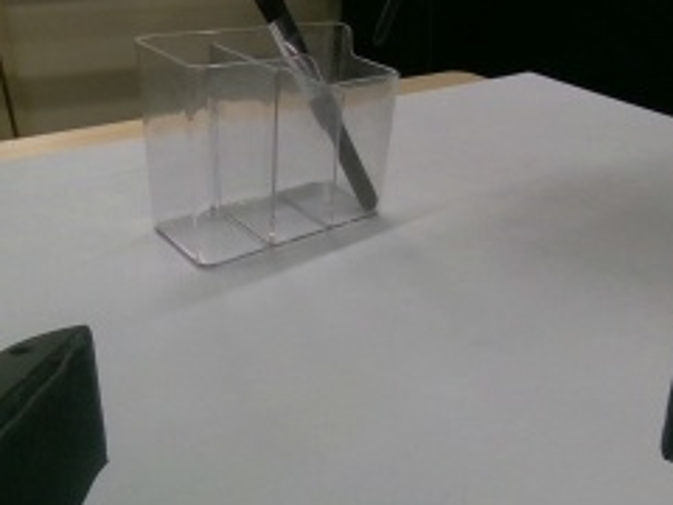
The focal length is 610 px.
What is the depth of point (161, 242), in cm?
33.0
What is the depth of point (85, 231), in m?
0.33
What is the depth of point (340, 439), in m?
0.22
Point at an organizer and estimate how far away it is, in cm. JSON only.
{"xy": [267, 122], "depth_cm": 28.7}
